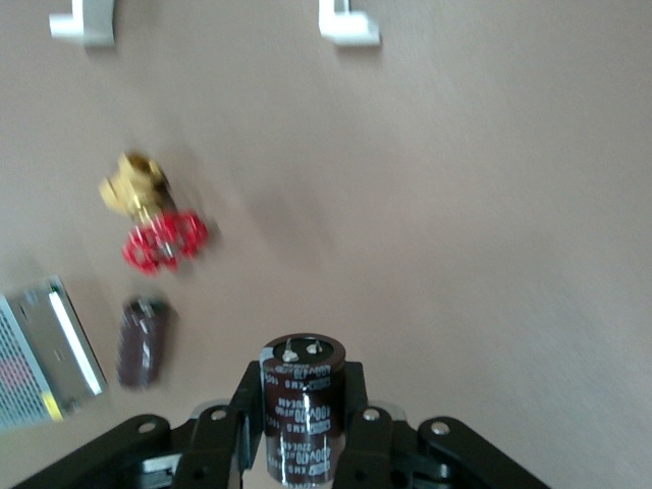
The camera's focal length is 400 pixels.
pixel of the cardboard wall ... Not in frame
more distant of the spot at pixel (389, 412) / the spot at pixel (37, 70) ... The spot at pixel (37, 70)
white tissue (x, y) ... White tissue not found
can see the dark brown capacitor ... 1
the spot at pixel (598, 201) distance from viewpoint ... 8.1 inches
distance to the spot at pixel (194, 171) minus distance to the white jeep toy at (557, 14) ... Not in view
